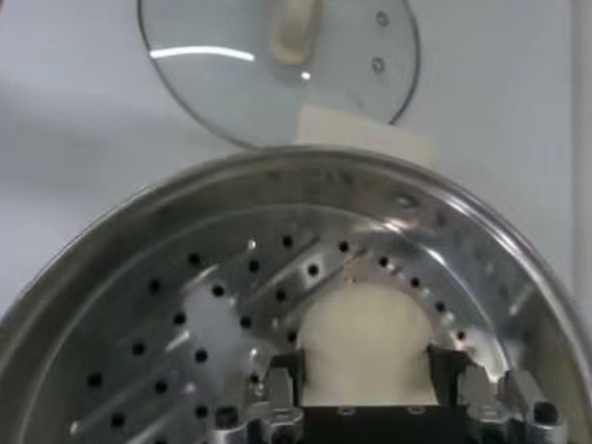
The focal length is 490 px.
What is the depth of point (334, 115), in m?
0.269
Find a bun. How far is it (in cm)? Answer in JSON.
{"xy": [366, 322], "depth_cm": 23.2}
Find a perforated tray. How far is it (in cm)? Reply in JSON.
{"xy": [137, 368], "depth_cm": 24.8}
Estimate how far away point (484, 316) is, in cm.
30.5
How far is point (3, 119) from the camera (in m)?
0.388
